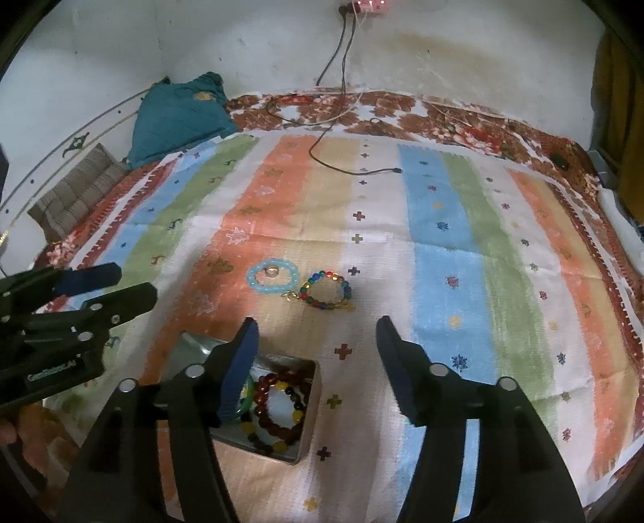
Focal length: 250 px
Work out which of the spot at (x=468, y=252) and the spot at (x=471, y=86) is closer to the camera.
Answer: The spot at (x=468, y=252).
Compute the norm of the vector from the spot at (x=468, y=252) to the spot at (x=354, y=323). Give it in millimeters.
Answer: Around 212 mm.
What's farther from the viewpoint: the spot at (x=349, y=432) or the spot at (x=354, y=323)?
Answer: The spot at (x=354, y=323).
